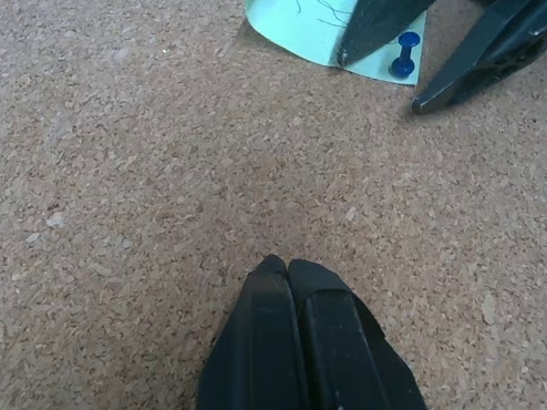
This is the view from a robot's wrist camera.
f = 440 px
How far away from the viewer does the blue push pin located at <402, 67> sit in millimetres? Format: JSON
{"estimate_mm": 145}
